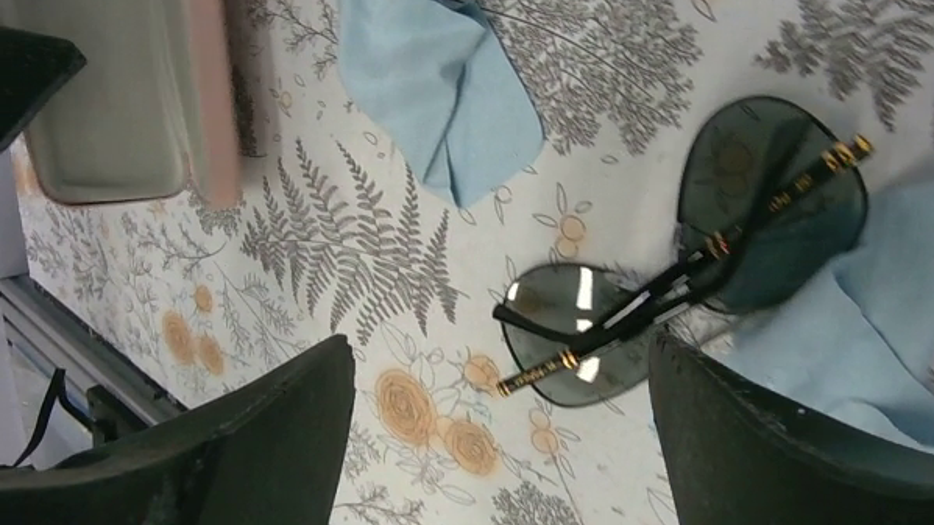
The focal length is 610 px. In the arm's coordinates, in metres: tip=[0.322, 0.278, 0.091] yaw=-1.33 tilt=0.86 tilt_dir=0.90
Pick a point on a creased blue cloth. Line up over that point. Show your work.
Creased blue cloth: pixel (847, 348)
Where the gripper would land: (633, 286)
Offset right in the picture ~ 0.068 m
Offset up in the picture ~ -0.008 m
Picture right, in the arm's axes = (cos(yaw), sin(yaw)) = (cos(-1.33), sin(-1.33)) = (0.238, -0.971)
Picture up, in the arm's axes = (-sin(yaw), cos(yaw)) = (0.971, 0.238)
Move = offset right * picture right + offset up * picture up = 0.068 * (0.238, -0.971) + (-0.008) * (0.971, 0.238) = (0.008, -0.068) m
Goal = tip + move = (0.322, 0.278) + (0.008, -0.068) = (0.330, 0.210) m
Length of the move = sqrt(0.008**2 + (-0.068)**2) = 0.068 m
Already lined up (within 0.02 m)? 0.068 >= 0.02, so no
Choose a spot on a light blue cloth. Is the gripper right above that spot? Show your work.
Light blue cloth: pixel (424, 64)
Where the gripper would land: (633, 286)
Offset right in the picture ~ -0.077 m
Offset up in the picture ~ 0.077 m
Picture right, in the arm's axes = (cos(yaw), sin(yaw)) = (cos(-1.33), sin(-1.33)) = (0.238, -0.971)
Picture up, in the arm's axes = (-sin(yaw), cos(yaw)) = (0.971, 0.238)
Move = offset right * picture right + offset up * picture up = -0.077 * (0.238, -0.971) + 0.077 * (0.971, 0.238) = (0.056, 0.093) m
Goal = tip + move = (0.322, 0.278) + (0.056, 0.093) = (0.378, 0.371) m
Length of the move = sqrt(0.056**2 + 0.093**2) = 0.109 m
Lined up (within 0.02 m)? 0.109 >= 0.02, so no
